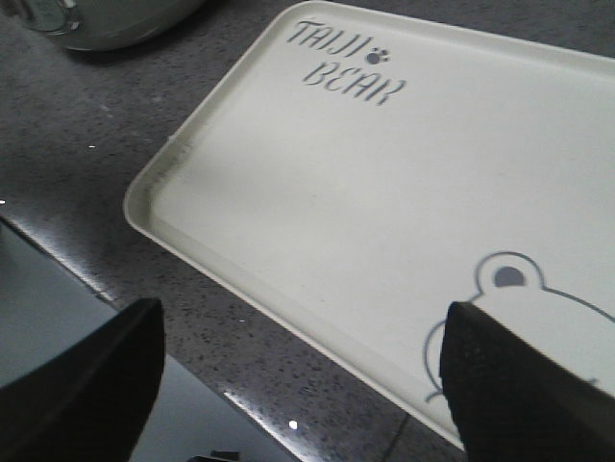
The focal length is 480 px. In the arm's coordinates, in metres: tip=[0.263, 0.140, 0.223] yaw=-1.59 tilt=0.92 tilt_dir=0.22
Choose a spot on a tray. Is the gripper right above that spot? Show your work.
Tray: pixel (385, 167)
Going straight down, the gripper lands at: (385, 415)
Offset right in the image ≈ 0.011 m
Offset up in the image ≈ 0.160 m
Image right, in the arm's axes = (cos(yaw), sin(yaw)) = (cos(-1.59), sin(-1.59)) = (-0.019, -1.000)
Image up, in the arm's axes = (-sin(yaw), cos(yaw)) = (1.000, -0.019)
Move = offset right × image right + offset up × image up = 0.011 × (-0.019, -1.000) + 0.160 × (1.000, -0.019) = (0.160, -0.014) m
Target = tip + move = (0.263, 0.140) + (0.160, -0.014) = (0.423, 0.126) m
Length of the move = √(0.160² + (-0.014)²) = 0.161 m
Lined up (within 0.02 m)? 0.161 ≥ 0.02, so no
